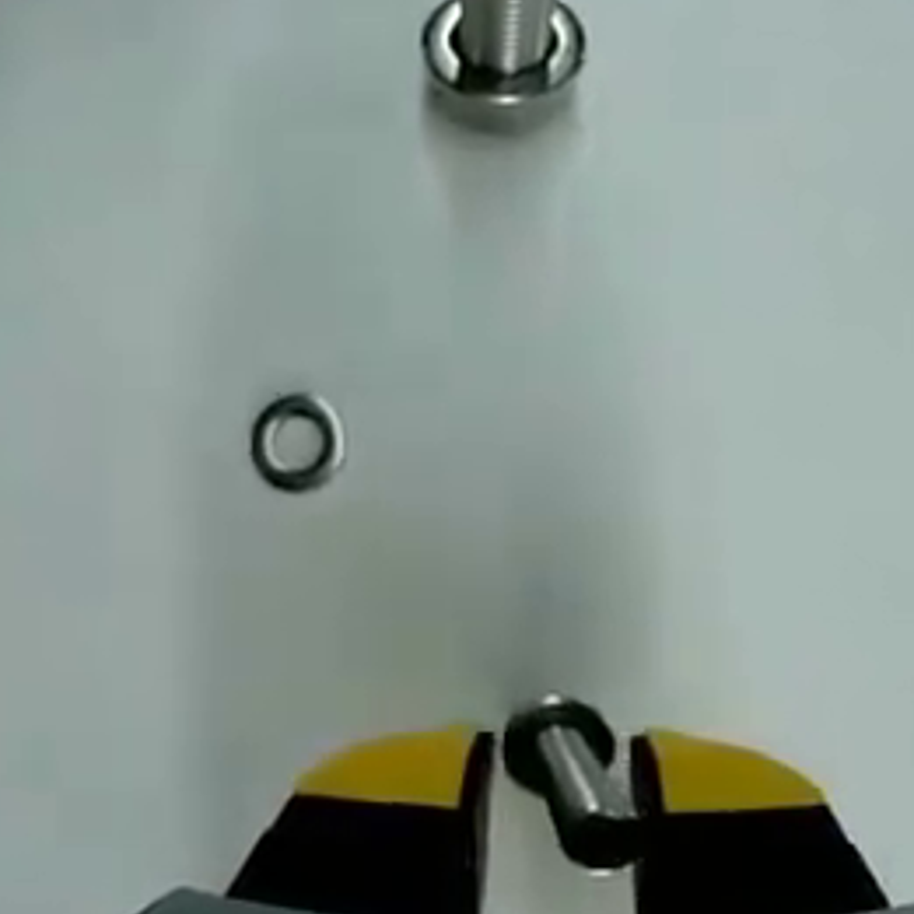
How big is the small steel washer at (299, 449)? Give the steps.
True size ≈ 2.0 cm
Edges: (299, 393), (299, 492)
Size in the image = 492 − 393 = 99 px
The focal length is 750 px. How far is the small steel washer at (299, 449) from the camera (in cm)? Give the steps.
Distance from the camera = focal length × true size / size in the image = 750 × 2.0 / 99 = 15.2 cm
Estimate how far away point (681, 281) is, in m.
0.155
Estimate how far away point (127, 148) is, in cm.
15.5
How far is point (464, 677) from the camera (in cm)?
13.4
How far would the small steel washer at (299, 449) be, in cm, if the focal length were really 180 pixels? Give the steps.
Distance from the camera = focal length × true size / size in the image = 180 × 2.0 / 99 = 3.6 cm
